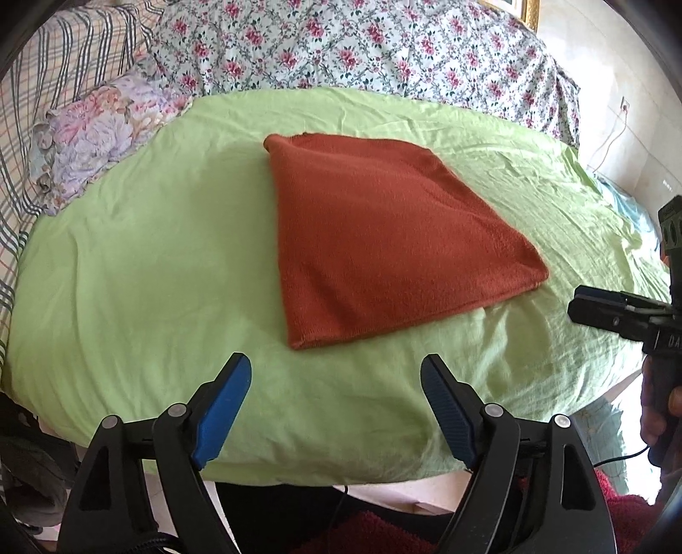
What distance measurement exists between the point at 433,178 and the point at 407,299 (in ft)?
0.63

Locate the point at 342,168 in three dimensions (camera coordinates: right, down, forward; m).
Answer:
(0.006, -0.124, 0.253)

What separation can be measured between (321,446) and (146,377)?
134mm

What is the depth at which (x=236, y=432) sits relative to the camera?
14.0 centimetres

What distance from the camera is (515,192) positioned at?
34.1 cm

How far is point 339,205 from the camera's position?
211 mm

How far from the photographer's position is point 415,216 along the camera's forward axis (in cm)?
22.0

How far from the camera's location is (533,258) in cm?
20.5

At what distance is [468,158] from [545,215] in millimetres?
194

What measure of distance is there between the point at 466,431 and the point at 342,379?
0.348 ft

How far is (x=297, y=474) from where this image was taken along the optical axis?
14.2cm

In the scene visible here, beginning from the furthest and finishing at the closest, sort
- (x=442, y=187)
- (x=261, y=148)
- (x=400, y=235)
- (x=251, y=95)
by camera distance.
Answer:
(x=251, y=95) → (x=261, y=148) → (x=442, y=187) → (x=400, y=235)

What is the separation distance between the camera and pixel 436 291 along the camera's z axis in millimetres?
185

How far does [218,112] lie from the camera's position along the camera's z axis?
449mm

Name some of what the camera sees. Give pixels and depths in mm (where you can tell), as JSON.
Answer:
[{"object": "floral pillow", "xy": [99, 135]}, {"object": "rust-red cloth", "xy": [382, 243], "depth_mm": 197}, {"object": "flowered bedspread", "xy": [361, 47]}, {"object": "green sheet", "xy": [149, 255], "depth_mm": 217}, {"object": "dark red rug", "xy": [371, 533]}]

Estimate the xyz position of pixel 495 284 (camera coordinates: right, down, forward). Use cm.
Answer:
(13.2, -0.3, 19.2)

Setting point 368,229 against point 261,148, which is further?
point 261,148

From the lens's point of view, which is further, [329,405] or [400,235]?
[400,235]
